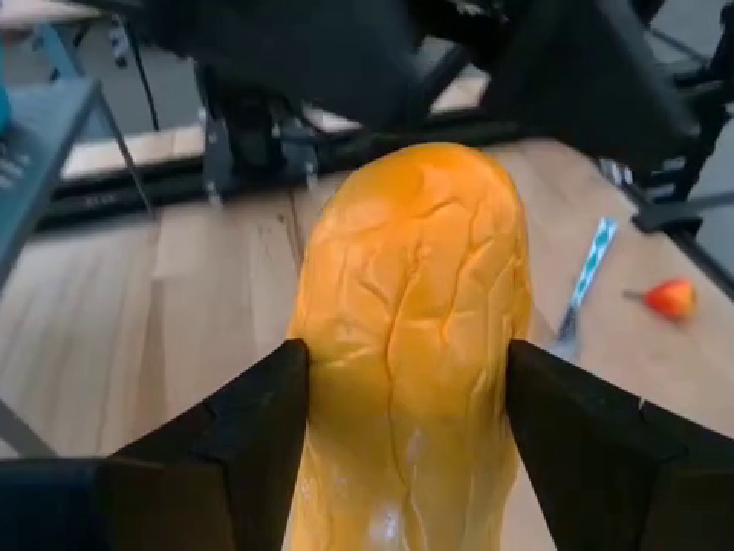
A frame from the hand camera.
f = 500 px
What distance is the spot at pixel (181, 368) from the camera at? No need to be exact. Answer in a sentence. That's 0.39 m.
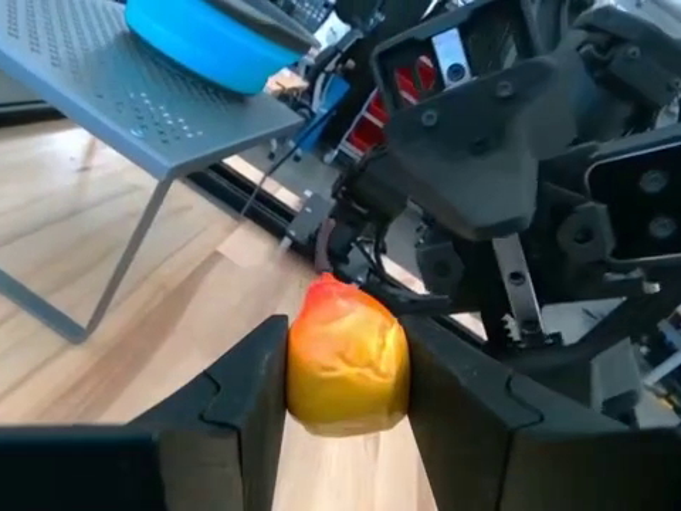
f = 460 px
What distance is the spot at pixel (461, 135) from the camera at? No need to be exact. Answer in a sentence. That's 0.16 m.
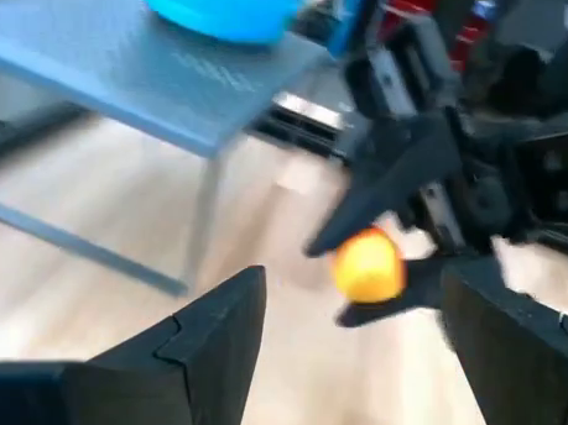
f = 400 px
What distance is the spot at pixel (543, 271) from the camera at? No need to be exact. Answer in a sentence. That's 0.52 m.
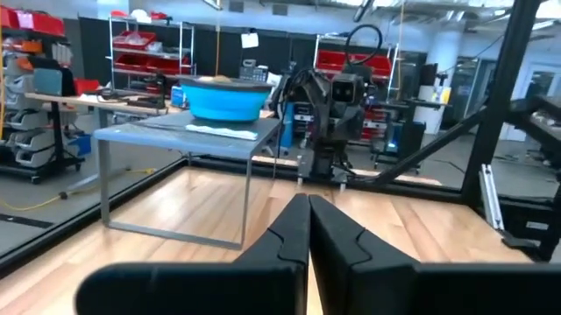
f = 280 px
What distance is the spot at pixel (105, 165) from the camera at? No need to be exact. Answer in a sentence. That's 0.42 m.
